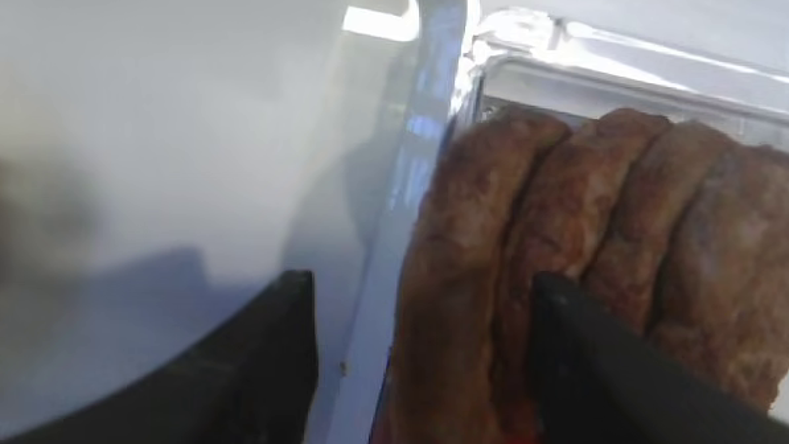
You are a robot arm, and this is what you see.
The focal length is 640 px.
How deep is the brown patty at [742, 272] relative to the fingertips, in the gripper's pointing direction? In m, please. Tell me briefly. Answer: Approximately 0.026 m.
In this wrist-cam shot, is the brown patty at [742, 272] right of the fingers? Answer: Yes
